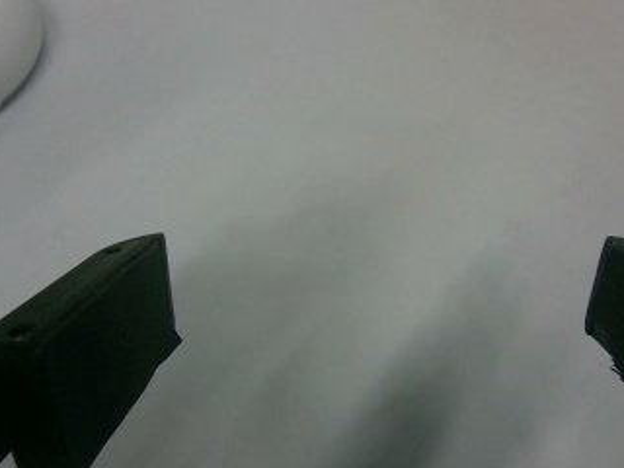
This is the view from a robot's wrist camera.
Seen from the camera, which is farther off, pixel (98, 279) or pixel (24, 248)? Answer: pixel (24, 248)
i need the depth for pixel (543, 22)
No need to be exact. Answer: 21 centimeters
Could you estimate how far pixel (379, 30) is from the camera? No need to be exact. Answer: 21 centimeters
Need the closer of pixel (188, 277) and pixel (39, 316) to the camera. Answer: pixel (39, 316)
Pixel (398, 336) — depth? No need to be exact. Answer: 14 centimeters
Compute the norm of the vector from pixel (543, 22) to pixel (98, 279). No need to be exact. Answer: 24 centimeters
